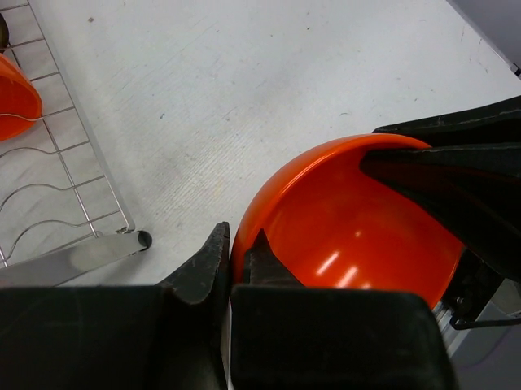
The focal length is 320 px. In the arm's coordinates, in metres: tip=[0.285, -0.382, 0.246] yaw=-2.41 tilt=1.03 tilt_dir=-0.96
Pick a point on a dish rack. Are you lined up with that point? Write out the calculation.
Dish rack: at (60, 197)
Where the gripper would land if lowered straight down: (212, 237)
Offset right in the image: about -0.169 m
Offset up in the image: about 0.043 m
Image right, in the arm's axes = (cos(yaw), sin(yaw)) = (cos(-2.41), sin(-2.41)) = (-0.744, -0.668)
Image up, in the arm's axes = (-sin(yaw), cos(yaw)) = (0.668, -0.744)
Move = offset right * image right + offset up * image up = -0.169 * (-0.744, -0.668) + 0.043 * (0.668, -0.744) = (0.154, 0.081) m
Target = tip + move = (0.285, -0.382) + (0.154, 0.081) = (0.439, -0.301) m
Distance to move = sqrt(0.154^2 + 0.081^2) = 0.174 m
Lined up (within 0.02 m)? 0.174 >= 0.02, so no
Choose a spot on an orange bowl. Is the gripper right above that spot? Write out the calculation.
Orange bowl: at (344, 231)
Where the gripper would land if lowered straight down: (212, 237)
Offset right in the image: about 0.054 m
Offset up in the image: about 0.001 m
Image right, in the arm's axes = (cos(yaw), sin(yaw)) = (cos(-2.41), sin(-2.41)) = (-0.744, -0.668)
Image up, in the arm's axes = (-sin(yaw), cos(yaw)) = (0.668, -0.744)
Move = offset right * image right + offset up * image up = 0.054 * (-0.744, -0.668) + 0.001 * (0.668, -0.744) = (-0.040, -0.037) m
Target = tip + move = (0.285, -0.382) + (-0.040, -0.037) = (0.245, -0.419) m
Distance to move = sqrt((-0.040)^2 + (-0.037)^2) = 0.054 m
Lined up (within 0.02 m)? 0.054 >= 0.02, so no
